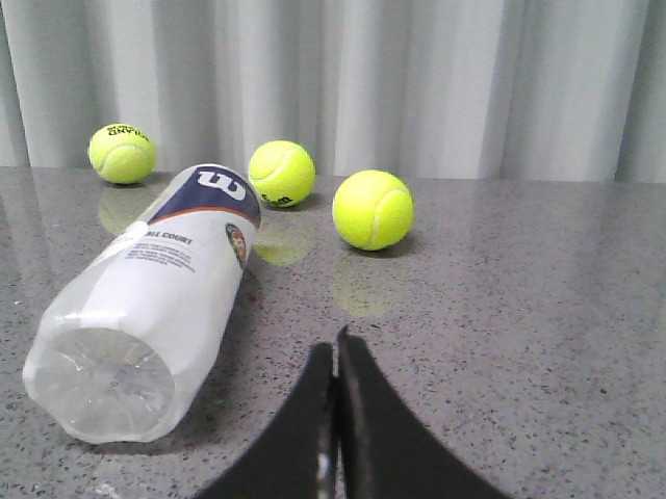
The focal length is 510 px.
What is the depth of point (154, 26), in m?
0.583
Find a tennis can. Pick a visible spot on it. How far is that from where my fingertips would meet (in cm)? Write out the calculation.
Where the fingertips would meet: pixel (342, 378), depth ≈ 11.7 cm
Tennis can: pixel (157, 296), depth ≈ 21.5 cm
Forward = object depth − fingertip depth = 21.5 − 11.7 = 9.8 cm
Right of the fingertips ≈ -7.5 cm
Down from the fingertips ≈ -0.7 cm
Straight-line distance = √(forward² + right² + down²) = √(9.8² + (-7.5)² + (-0.7)²) = 12.4 cm
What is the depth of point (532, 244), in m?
0.457
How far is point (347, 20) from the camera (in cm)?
58.9
